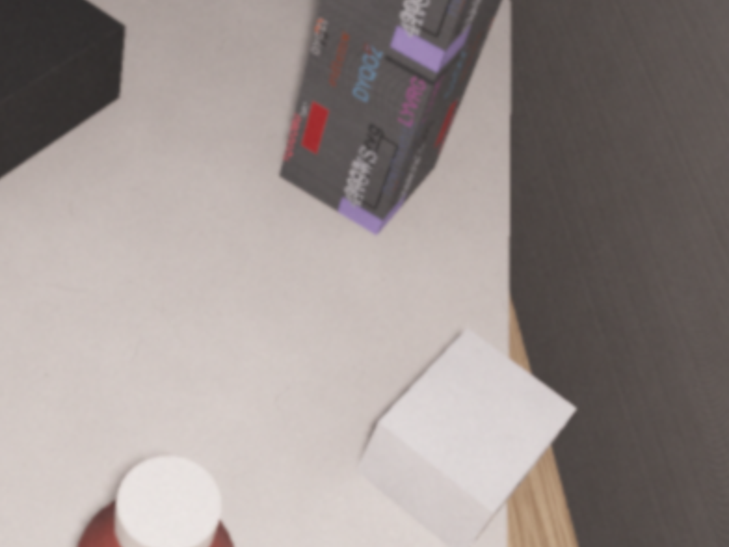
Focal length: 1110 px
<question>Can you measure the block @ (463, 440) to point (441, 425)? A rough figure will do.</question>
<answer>0.01 m</answer>
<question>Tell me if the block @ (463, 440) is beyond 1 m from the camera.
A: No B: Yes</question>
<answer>A</answer>
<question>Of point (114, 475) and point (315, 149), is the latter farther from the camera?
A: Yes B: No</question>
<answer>A</answer>
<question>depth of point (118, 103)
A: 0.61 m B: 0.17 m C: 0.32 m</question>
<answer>A</answer>
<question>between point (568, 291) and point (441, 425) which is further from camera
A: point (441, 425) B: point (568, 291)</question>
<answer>B</answer>
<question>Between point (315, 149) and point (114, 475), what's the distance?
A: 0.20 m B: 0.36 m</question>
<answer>A</answer>
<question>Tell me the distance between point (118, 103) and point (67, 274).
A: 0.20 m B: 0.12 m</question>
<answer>B</answer>
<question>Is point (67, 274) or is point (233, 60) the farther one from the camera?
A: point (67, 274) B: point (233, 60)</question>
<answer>B</answer>
